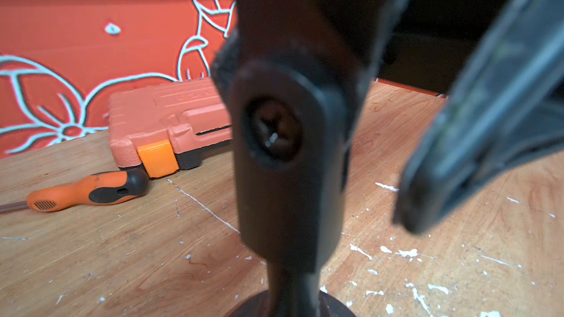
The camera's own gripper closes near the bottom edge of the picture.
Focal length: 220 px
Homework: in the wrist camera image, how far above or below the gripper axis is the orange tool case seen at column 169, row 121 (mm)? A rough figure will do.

up 25 millimeters

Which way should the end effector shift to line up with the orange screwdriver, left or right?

left

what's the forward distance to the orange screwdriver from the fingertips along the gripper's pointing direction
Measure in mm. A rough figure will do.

about 146 millimeters

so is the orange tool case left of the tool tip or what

yes

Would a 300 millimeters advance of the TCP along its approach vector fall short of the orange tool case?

no

